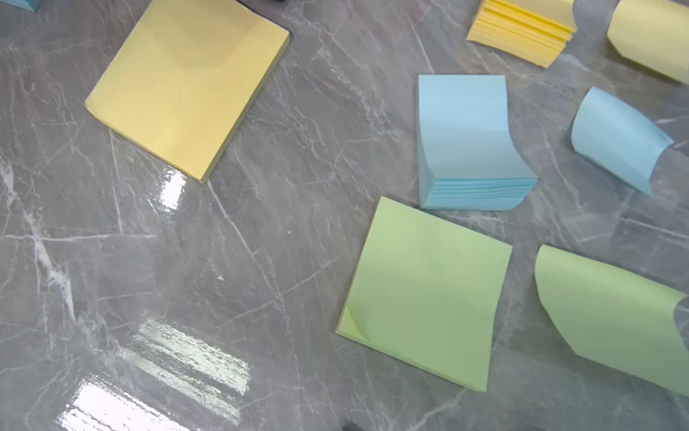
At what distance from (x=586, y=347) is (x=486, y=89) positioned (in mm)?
145

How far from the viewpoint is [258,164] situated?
0.229m

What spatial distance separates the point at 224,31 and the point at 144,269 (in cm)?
14.3

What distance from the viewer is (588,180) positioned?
0.242 m

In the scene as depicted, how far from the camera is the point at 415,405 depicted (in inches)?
8.11

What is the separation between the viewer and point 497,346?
21.6 centimetres

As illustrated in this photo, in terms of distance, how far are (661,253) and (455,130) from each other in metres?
0.133

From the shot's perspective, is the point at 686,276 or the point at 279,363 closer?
the point at 279,363

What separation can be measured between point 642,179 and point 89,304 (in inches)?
12.97

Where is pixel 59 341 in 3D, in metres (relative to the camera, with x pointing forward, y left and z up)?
(0.197, 0.163, -0.067)

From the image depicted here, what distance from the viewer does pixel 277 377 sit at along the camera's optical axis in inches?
7.99

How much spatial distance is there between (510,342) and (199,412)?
0.576 feet

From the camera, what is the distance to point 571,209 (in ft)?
0.778

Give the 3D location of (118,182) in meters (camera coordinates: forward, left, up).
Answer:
(0.220, 0.138, 0.018)

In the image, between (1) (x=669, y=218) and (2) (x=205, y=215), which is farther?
(1) (x=669, y=218)

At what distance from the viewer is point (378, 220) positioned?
0.217m

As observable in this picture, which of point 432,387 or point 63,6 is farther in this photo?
point 63,6

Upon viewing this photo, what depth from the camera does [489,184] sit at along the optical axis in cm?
20.6

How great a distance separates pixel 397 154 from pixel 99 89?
18.4 centimetres

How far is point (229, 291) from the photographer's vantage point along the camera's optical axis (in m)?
0.211

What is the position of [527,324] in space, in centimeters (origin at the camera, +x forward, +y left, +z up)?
(22.0, -10.0, -5.8)
